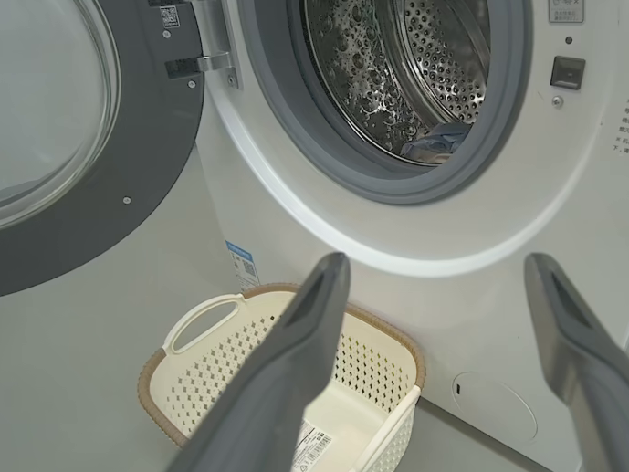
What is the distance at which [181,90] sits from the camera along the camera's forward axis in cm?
56.1

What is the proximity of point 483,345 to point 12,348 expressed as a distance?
78.2 centimetres

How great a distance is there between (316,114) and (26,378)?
2.015ft

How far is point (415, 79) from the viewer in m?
0.75

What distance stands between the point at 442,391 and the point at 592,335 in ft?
1.71

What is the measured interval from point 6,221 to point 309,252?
30.3 centimetres

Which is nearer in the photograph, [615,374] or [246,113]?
[615,374]

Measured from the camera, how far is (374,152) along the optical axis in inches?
21.94

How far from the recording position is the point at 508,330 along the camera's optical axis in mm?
423

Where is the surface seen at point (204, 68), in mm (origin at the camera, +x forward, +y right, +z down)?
(565, -122, -191)

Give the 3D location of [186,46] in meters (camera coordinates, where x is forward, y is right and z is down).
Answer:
(0.547, -0.136, -0.209)

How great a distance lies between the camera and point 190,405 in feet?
1.99

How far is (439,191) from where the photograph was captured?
429 mm

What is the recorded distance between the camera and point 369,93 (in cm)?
75.2

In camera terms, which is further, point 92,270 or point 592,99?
point 92,270

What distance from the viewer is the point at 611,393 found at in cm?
6.4

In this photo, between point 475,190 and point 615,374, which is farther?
point 475,190
